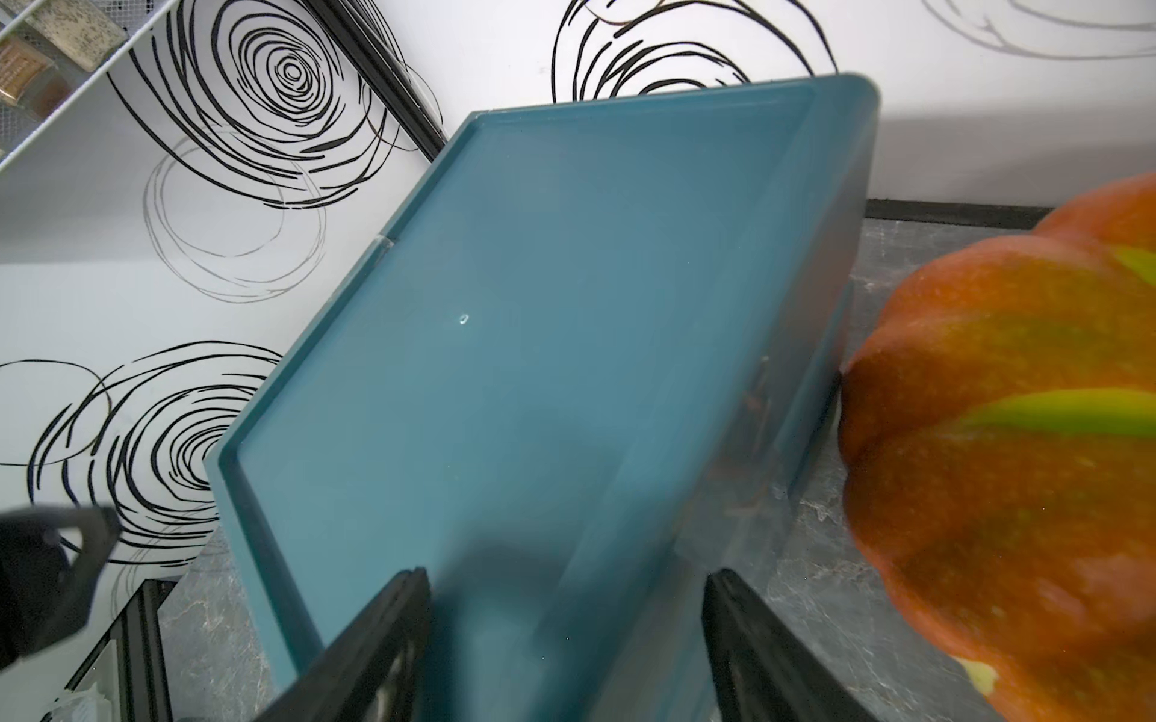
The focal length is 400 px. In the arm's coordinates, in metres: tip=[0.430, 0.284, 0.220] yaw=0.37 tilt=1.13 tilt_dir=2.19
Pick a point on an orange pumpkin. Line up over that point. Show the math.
Orange pumpkin: pixel (997, 425)
Where the gripper would land: (568, 588)
Offset right in the picture ≈ 0.124 m
Offset up in the picture ≈ 0.051 m
Picture right, in the arm's axes = (cos(yaw), sin(yaw)) = (cos(0.37), sin(0.37)) = (0.932, 0.362)
Picture up, in the arm's axes = (-sin(yaw), cos(yaw)) = (-0.362, 0.932)
Move = offset right × picture right + offset up × picture up = 0.124 × (0.932, 0.362) + 0.051 × (-0.362, 0.932) = (0.097, 0.092) m
Target = tip + move = (0.430, 0.284) + (0.097, 0.092) = (0.527, 0.376) m
Length of the move = √(0.097² + 0.092²) = 0.134 m
Lined up before the move (within 0.02 m)? 0.134 ≥ 0.02, so no
